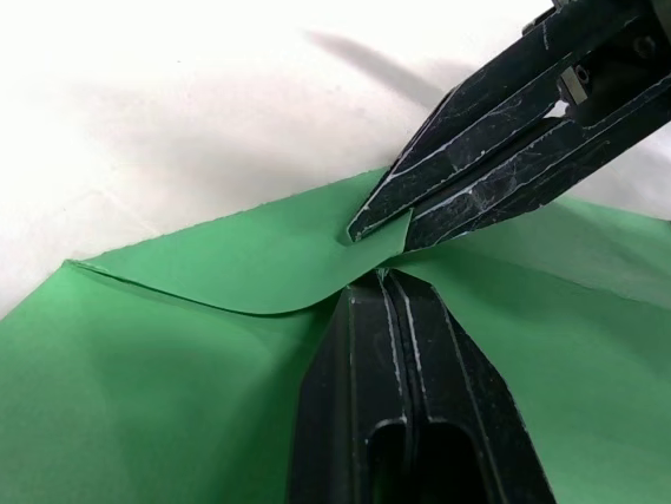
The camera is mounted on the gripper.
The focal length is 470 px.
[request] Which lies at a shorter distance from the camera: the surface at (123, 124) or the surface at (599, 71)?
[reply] surface at (599, 71)
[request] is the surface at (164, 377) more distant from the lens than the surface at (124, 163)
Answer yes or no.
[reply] No.
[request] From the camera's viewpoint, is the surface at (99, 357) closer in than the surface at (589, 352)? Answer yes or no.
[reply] Yes.
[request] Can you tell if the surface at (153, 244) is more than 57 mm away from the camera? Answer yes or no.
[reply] Yes.
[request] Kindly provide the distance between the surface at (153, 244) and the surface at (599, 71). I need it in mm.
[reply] 101
